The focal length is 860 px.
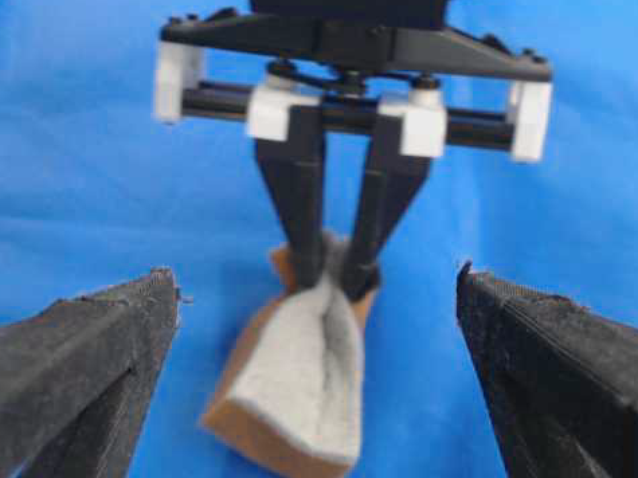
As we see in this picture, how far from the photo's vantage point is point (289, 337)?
30.2 centimetres

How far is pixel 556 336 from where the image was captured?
118 mm

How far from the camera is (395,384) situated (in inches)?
13.60

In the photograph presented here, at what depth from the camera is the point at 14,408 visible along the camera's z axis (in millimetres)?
97

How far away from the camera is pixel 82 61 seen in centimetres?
43.7

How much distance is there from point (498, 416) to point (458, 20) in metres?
0.36

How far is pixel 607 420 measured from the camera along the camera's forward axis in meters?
0.10

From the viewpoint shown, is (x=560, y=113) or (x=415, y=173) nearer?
(x=415, y=173)

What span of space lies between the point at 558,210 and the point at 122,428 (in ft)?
0.99

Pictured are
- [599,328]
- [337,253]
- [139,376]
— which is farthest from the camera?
[337,253]

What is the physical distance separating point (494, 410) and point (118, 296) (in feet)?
0.22

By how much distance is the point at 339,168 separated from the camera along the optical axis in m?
0.41

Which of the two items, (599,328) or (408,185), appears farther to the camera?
(408,185)

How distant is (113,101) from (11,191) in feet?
0.23

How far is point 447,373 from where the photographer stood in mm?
349

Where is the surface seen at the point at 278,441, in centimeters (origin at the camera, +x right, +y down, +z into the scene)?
(-1.3, 6.8, 28.4)

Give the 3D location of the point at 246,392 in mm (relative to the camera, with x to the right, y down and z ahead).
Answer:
(-24, 50, 277)

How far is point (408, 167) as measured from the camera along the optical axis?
0.943 feet

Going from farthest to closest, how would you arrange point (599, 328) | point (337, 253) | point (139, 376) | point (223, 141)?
point (223, 141)
point (337, 253)
point (139, 376)
point (599, 328)

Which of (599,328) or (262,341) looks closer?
(599,328)

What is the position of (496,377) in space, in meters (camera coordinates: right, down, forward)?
(0.030, 0.023, 0.144)

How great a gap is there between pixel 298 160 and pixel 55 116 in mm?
179

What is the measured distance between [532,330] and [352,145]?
0.30 m
